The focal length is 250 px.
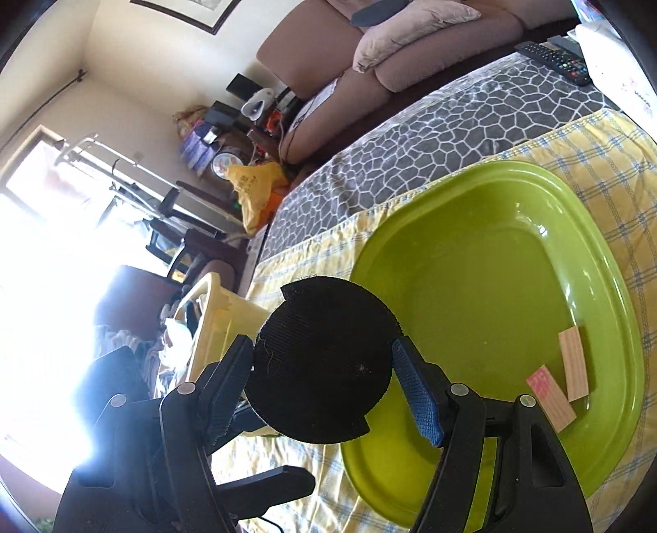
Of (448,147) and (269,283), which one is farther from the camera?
(269,283)

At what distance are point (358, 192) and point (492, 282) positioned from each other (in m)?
0.282

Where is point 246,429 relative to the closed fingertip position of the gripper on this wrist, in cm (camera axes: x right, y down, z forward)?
(-5.1, 6.8, 1.0)

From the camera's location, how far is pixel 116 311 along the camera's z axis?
1.037 meters

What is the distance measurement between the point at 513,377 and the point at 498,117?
1.040 feet

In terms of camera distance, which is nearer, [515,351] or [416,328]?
[515,351]

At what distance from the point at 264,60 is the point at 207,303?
1.663 m

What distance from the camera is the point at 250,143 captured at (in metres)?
1.614

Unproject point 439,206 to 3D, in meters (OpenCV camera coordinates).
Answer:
(0.111, -0.063, 0.216)

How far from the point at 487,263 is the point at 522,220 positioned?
0.053 m

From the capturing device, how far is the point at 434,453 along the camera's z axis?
0.493ft

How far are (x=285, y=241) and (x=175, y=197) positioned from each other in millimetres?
1066

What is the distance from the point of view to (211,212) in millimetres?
1621

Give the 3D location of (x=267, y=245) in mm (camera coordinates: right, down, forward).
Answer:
(-139, -67, 621)

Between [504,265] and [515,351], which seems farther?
[504,265]

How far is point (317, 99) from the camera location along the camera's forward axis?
1.023m

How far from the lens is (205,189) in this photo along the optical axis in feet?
5.685

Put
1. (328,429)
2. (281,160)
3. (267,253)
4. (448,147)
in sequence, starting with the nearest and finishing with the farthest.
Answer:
(328,429) < (448,147) < (267,253) < (281,160)

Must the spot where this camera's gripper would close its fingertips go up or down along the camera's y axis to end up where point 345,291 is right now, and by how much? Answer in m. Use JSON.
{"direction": "up", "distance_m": 0.027}

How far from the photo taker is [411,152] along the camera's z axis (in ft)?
1.130

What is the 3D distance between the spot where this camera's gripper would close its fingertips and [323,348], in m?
0.010

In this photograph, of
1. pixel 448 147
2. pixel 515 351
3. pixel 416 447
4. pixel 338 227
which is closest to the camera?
pixel 515 351

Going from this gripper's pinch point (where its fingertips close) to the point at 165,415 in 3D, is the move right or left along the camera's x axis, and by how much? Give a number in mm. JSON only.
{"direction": "left", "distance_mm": 50}

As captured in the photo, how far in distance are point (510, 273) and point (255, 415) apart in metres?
0.222

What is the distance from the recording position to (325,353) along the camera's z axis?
11.8cm

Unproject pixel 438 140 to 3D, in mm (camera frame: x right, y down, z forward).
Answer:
(171, -194, 307)

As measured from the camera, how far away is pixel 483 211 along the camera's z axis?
0.640ft
